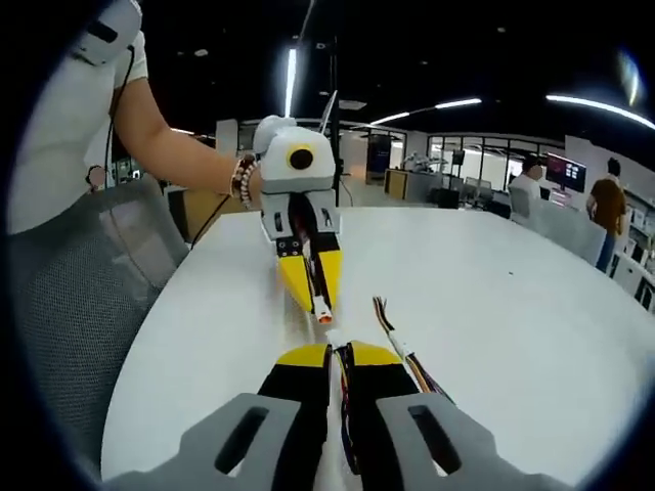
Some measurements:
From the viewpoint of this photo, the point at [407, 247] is 0.420m away.
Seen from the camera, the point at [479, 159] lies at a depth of 4.668m.
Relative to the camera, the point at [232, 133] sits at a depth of 4.906m.
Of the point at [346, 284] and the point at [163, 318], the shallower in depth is the point at [163, 318].
